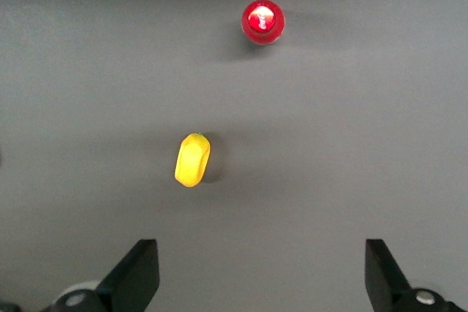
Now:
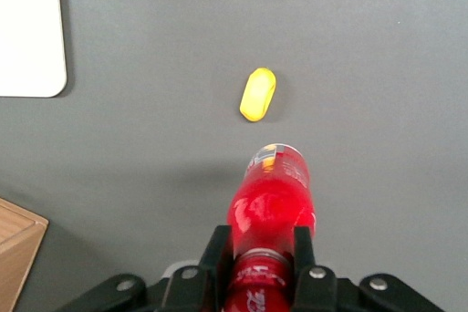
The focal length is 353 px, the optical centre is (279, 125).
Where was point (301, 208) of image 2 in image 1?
moved
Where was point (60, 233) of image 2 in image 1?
hidden
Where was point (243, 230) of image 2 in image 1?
moved
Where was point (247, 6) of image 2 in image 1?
[173, 70]
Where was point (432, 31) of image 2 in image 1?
[364, 81]
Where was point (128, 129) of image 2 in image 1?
[64, 201]
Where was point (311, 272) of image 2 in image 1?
on the gripper
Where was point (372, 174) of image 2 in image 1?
[317, 223]
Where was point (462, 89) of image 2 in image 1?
[398, 135]
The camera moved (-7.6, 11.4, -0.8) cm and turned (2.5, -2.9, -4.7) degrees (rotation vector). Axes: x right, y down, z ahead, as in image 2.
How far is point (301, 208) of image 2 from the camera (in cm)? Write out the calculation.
Match in image 1: it moved, so can't triangulate
Estimated depth ~ 18.1 cm
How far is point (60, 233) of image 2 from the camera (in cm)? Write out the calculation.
Match in image 1: hidden, so can't triangulate
Estimated depth ~ 61.8 cm
